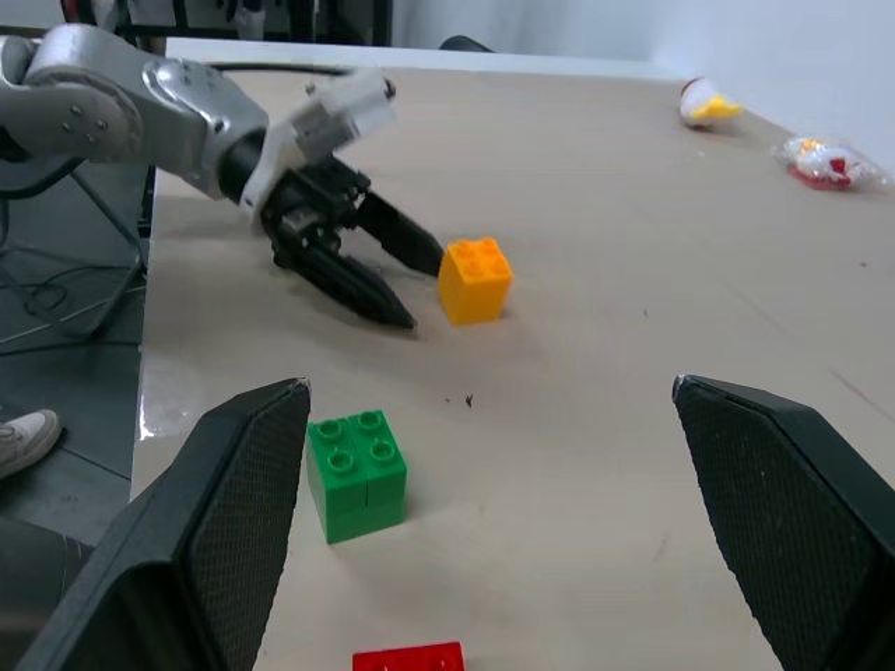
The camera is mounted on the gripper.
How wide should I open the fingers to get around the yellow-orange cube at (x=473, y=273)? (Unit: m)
0.044 m
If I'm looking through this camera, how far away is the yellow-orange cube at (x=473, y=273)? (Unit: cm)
30.2 cm
